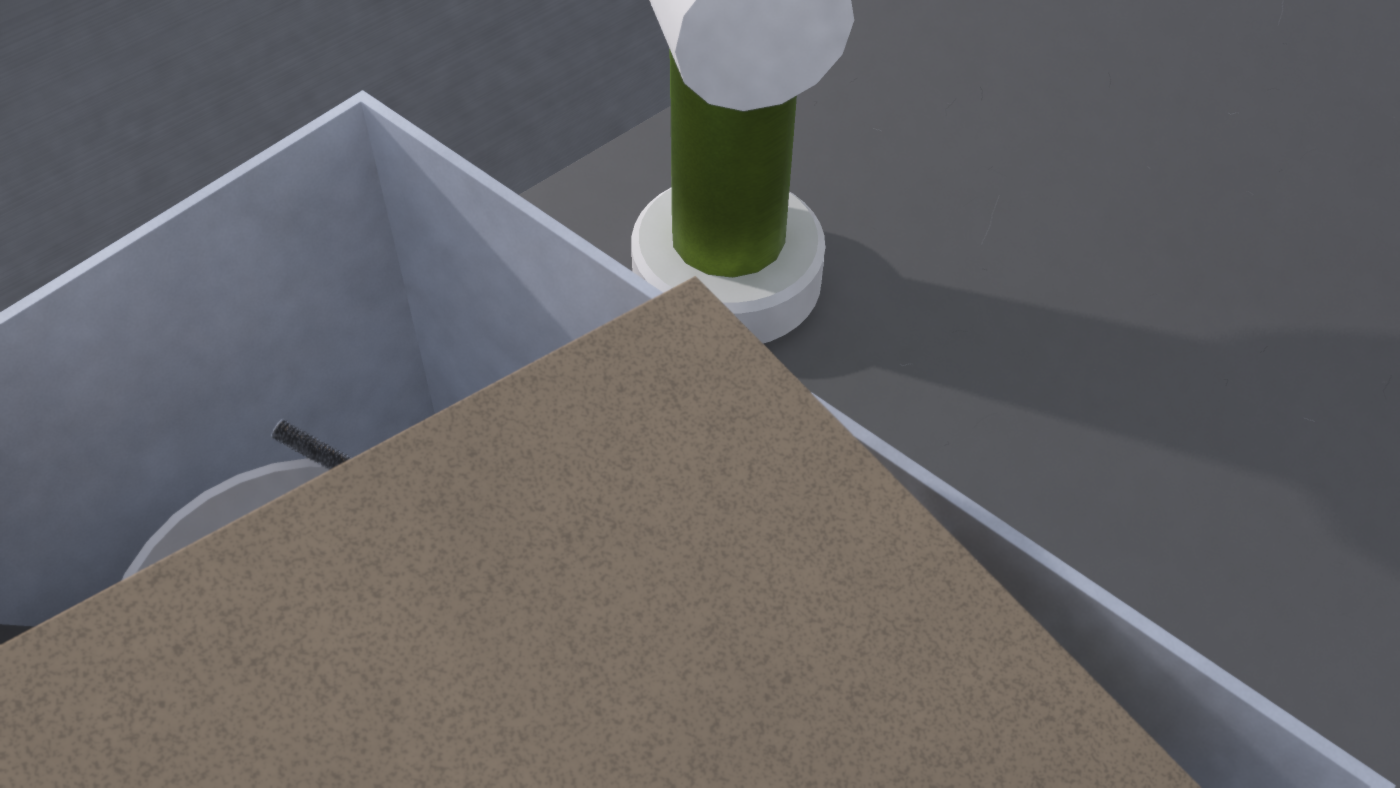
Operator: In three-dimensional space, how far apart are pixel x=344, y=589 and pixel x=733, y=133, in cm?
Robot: Approx. 37.1 cm.
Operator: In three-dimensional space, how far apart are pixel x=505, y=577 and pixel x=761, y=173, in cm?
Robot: Approx. 36.9 cm.
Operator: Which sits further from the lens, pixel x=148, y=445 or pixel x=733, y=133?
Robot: Pixel x=733, y=133.
